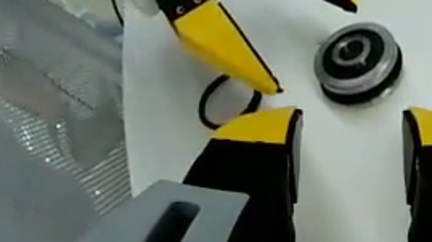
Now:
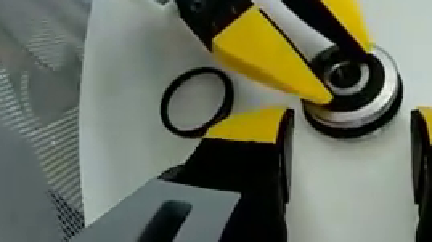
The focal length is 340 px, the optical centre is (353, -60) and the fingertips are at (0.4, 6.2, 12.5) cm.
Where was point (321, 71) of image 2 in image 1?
[329, 50]
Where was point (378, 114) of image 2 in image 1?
[380, 78]
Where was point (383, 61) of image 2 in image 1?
[382, 35]
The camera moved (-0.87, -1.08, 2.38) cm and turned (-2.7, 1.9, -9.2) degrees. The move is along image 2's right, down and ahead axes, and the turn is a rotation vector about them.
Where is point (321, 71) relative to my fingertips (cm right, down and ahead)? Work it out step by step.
Same point in image 1: (329, 50)
Lens distortion: small
Corrected for the turn = (329, 50) rotated by (2.7, -1.9, 9.2) degrees = (302, 27)
Disparity in y = 27 - 71 = -44 px
Pixels from centre = 27 - (-60) = 87 px
Depth = (focal length · move down - pixels from centre · move ahead) / disparity = (340 · (-1.08) - 87 · 2.38) / (-44) = (-367.2 - 207.06) / (-44) = -574.26 / (-44) = 13.1 cm
Right of the camera ≈ -1.3 cm
Down from the camera ≈ 5.3 cm
From the fingertips = (right, down, depth) - fingertips = (-1.3, 5.3, 13.1) - (0.4, 6.2, 12.5) = (-1.7, -0.9, 0.6) cm
Between the fingers? yes
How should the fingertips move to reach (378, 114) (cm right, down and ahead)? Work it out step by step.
Same point in image 1: (380, 78)
Lens distortion: too large to triangulate
Estimated depth ≈ 11.6 cm
Right of the camera ≈ 1.0 cm
Down from the camera ≈ 6.6 cm
From the fingertips = (right, down, depth) - fingertips = (1.0, 6.6, 11.6) - (0.4, 6.2, 12.5) = (0.6, 0.4, -0.9) cm
Between the fingers? yes
